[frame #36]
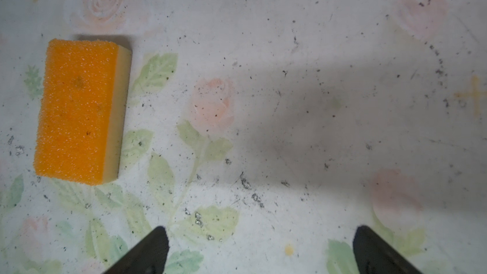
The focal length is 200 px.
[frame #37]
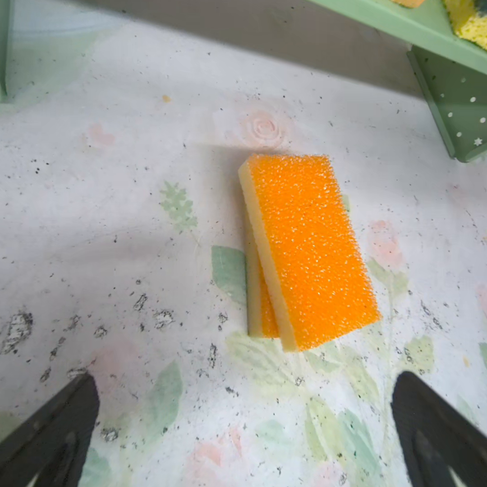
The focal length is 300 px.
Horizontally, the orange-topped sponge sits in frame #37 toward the right.
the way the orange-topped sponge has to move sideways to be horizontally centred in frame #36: right.
